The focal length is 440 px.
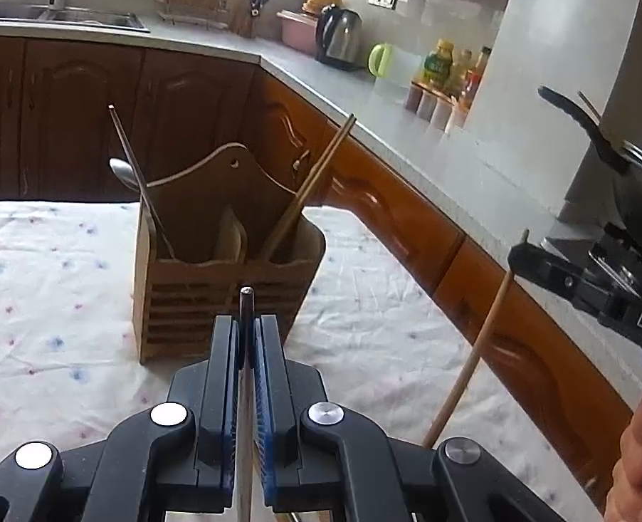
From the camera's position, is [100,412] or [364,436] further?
[100,412]

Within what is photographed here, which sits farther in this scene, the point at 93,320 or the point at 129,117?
the point at 129,117

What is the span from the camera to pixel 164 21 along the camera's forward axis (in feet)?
4.068

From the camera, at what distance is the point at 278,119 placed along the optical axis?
3.603ft

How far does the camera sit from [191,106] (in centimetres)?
108.5

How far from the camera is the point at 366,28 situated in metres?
1.490

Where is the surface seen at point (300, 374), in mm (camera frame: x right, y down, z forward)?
(-4, 25, 97)

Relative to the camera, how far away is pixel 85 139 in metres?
1.038

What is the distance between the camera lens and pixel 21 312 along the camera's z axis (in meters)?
0.333

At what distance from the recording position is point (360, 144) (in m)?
0.945

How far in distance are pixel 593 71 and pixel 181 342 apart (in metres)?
0.917

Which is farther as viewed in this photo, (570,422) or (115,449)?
(570,422)

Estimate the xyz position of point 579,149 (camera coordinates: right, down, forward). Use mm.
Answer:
(565, -213, 834)

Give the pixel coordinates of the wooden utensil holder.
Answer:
[225,293]

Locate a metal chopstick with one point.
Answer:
(244, 443)

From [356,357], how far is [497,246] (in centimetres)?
38.0

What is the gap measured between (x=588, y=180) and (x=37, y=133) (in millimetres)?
1347

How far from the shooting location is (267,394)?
87mm

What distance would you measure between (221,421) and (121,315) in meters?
0.348

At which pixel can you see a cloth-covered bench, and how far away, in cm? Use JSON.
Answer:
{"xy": [11, 300], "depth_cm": 33.6}
